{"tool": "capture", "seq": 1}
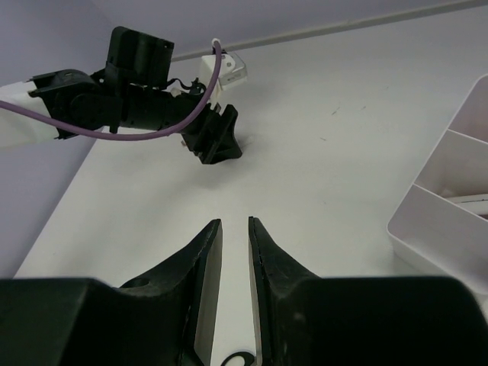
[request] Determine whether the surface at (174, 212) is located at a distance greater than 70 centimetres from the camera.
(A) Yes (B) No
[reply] B
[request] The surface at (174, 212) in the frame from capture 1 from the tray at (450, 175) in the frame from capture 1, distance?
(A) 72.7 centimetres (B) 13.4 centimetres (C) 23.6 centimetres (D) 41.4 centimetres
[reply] D
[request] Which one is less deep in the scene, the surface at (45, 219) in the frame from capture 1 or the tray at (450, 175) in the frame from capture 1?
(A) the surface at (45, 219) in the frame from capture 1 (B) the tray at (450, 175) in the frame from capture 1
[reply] B
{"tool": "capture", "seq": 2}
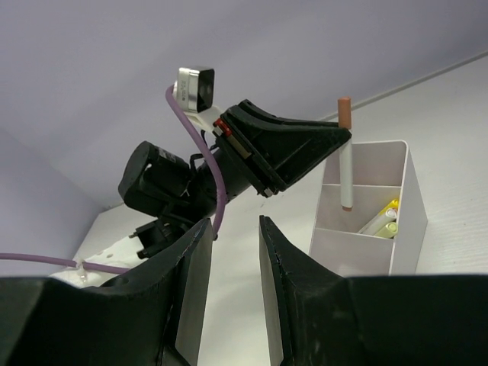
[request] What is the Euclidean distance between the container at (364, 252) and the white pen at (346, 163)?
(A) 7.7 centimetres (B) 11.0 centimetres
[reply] B
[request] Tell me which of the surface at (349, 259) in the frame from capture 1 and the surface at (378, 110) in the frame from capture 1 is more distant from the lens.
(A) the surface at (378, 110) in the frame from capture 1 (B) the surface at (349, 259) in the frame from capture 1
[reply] A
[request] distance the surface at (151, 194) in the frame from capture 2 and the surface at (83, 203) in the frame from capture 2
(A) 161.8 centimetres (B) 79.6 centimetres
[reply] B
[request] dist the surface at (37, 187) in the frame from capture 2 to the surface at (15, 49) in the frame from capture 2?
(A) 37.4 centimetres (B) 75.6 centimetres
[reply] A
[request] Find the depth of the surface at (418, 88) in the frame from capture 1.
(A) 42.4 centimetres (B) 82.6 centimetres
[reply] A
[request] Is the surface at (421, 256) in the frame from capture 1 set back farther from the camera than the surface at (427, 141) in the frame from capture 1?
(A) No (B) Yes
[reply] A
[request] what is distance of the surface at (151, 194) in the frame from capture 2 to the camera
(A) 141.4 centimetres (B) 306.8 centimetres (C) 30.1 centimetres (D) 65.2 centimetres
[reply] C
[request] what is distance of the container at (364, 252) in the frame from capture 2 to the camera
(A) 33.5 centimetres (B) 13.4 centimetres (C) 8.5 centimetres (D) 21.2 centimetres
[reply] A
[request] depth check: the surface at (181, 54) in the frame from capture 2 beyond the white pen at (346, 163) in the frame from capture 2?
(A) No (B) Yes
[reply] B
